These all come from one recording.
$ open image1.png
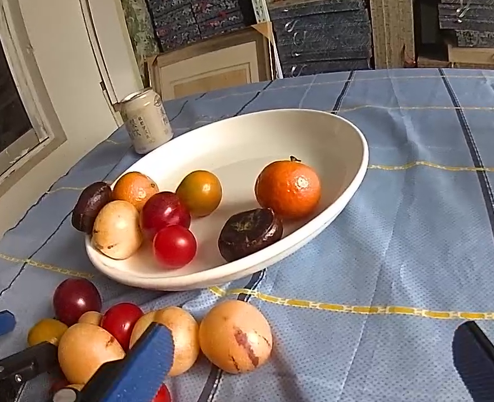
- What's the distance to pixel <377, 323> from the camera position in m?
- 0.166 m
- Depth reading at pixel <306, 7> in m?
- 1.182 m
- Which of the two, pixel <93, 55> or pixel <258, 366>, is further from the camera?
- Pixel <93, 55>
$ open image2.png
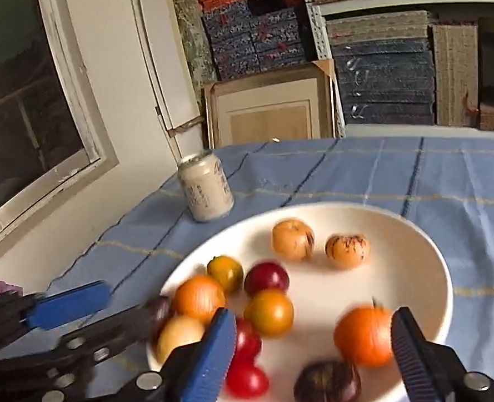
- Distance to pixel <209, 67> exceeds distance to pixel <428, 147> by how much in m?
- 1.161 m
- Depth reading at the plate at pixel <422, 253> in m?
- 0.257 m
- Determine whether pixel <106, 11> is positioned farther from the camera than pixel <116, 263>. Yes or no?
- Yes
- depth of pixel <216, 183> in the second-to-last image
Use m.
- 0.280 m
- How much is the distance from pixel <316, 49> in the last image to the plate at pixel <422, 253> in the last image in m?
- 1.269 m
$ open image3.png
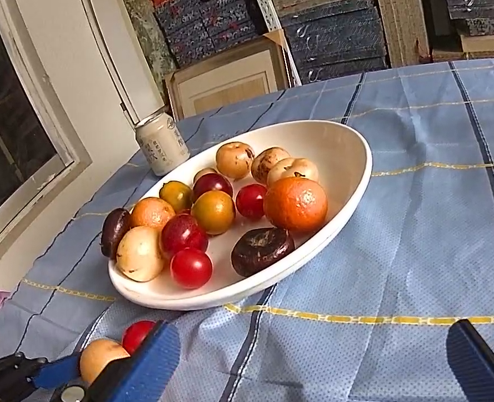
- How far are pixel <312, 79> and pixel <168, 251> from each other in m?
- 1.279 m
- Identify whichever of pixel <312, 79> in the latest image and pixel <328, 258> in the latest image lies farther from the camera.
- Pixel <312, 79> in the latest image
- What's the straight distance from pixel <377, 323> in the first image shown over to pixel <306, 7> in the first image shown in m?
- 1.323 m
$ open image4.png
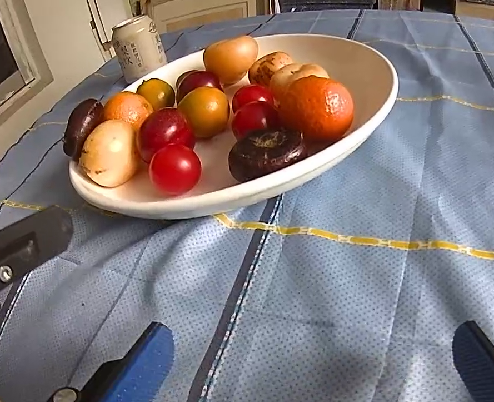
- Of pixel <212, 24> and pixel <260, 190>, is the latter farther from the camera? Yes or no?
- No
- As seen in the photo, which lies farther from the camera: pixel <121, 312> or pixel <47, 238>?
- Pixel <121, 312>
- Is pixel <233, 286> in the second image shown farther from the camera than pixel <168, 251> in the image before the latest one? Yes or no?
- Yes
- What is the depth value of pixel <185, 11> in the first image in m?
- 1.452 m
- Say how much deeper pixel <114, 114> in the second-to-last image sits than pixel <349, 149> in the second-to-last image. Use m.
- 1.176 m
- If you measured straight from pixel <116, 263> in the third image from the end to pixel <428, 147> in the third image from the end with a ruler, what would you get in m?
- 0.526 m
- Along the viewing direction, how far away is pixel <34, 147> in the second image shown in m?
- 1.187 m
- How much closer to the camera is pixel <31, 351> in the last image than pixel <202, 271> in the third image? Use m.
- 0.081 m
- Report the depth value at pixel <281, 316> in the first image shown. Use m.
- 0.191 m
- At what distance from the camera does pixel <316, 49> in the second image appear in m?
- 1.318 m
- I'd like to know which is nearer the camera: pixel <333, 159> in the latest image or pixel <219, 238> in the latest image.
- Pixel <333, 159> in the latest image
